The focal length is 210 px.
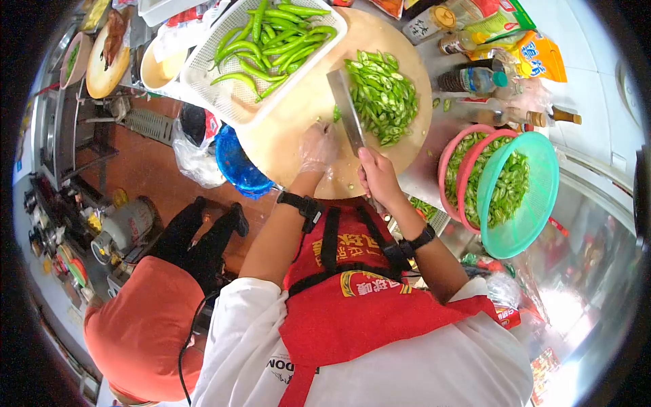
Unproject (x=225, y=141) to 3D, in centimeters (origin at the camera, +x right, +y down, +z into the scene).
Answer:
(-52.3, -28.4, 90.8)

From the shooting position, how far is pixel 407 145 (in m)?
0.48

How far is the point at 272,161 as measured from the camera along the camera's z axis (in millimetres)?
465

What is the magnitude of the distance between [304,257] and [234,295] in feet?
0.61

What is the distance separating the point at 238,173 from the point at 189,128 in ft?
1.30

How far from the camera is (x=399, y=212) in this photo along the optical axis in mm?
360

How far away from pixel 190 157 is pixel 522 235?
148.2 cm

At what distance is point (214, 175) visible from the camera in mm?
1194

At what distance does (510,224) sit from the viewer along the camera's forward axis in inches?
15.24

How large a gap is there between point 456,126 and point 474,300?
480 millimetres

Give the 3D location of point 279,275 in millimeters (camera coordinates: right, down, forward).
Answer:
(-86, 127, 324)

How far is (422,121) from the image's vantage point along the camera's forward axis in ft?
1.49

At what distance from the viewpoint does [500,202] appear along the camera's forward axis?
0.36 meters

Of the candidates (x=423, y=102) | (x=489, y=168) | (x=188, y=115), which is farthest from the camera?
(x=188, y=115)

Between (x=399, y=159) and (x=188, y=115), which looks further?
(x=188, y=115)

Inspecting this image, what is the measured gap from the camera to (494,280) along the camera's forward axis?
0.58m

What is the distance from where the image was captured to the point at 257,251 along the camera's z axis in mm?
312

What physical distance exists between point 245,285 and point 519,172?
609 millimetres

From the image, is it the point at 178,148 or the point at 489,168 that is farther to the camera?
the point at 178,148

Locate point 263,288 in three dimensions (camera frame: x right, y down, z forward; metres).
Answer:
(-0.101, 0.134, 0.279)

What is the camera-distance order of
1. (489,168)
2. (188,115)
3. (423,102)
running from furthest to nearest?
(188,115)
(423,102)
(489,168)

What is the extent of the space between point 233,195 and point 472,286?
153.7 cm

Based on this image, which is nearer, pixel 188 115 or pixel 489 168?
pixel 489 168
